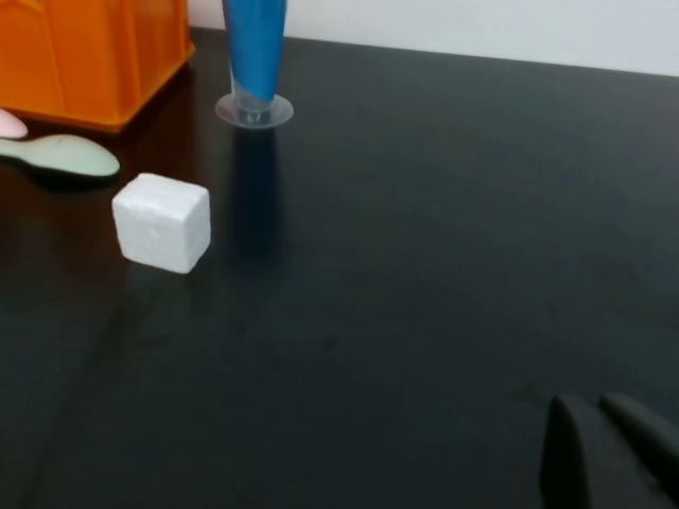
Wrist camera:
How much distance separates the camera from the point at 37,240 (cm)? 26.0 centimeters
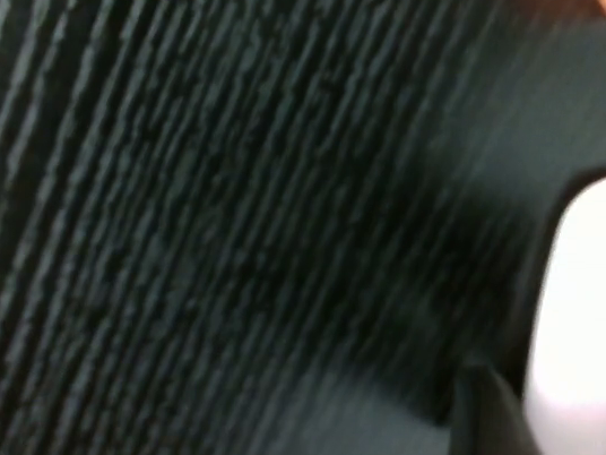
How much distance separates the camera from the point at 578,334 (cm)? 12.0 centimeters
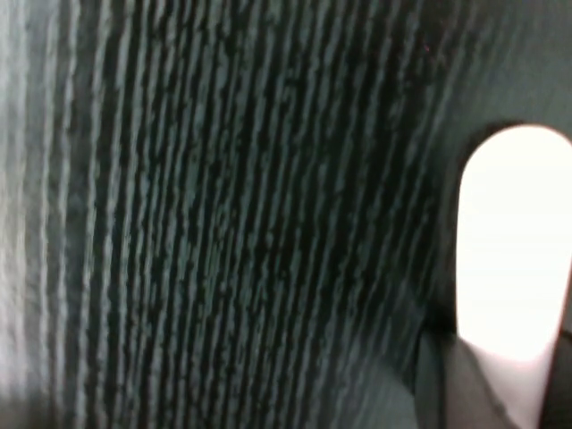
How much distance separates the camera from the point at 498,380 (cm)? 12.2 centimeters
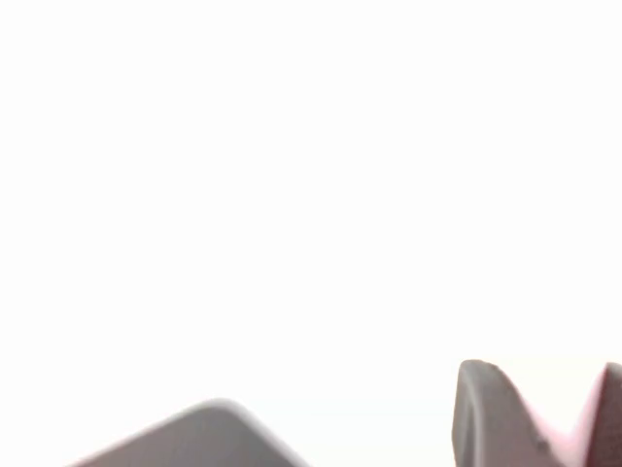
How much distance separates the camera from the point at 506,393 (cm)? 9.8 centimeters
